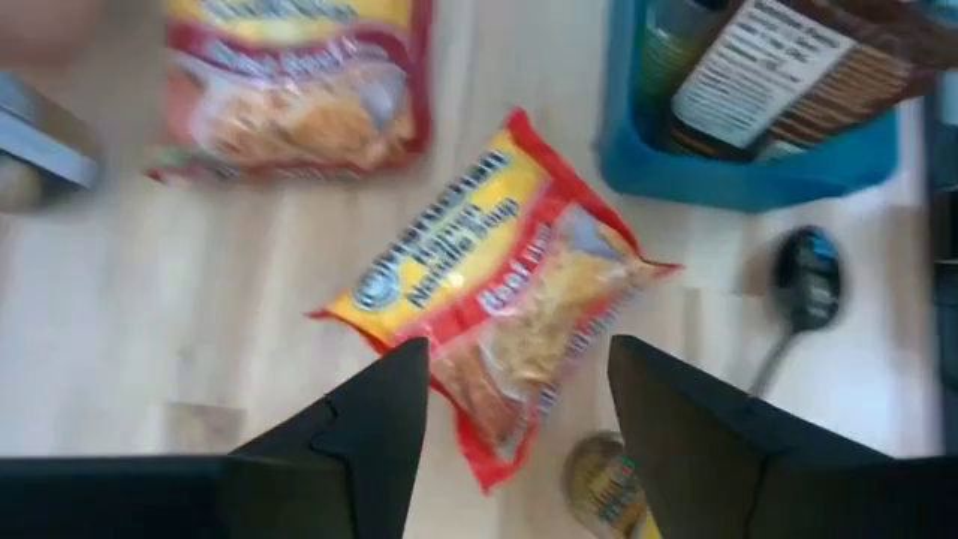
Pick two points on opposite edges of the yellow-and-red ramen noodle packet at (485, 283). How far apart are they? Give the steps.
Actual size ≈ 10.2 cm
Edges: (419, 217), (572, 369)
Size in the image = √((572 − 419)² + (369 − 217)²) = 216 px
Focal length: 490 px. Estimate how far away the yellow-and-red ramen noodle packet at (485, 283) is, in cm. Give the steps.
Distance = focal length × actual size ÷ size in the image = 490 × 10.2 ÷ 216 = 23.1 cm
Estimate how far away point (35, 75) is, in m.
0.263
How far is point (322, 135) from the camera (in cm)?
22.7
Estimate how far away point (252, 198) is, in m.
0.259
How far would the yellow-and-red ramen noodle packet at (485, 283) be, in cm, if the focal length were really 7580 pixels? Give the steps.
Distance = focal length × actual size ÷ size in the image = 7580 × 10.2 ÷ 216 = 357.9 cm
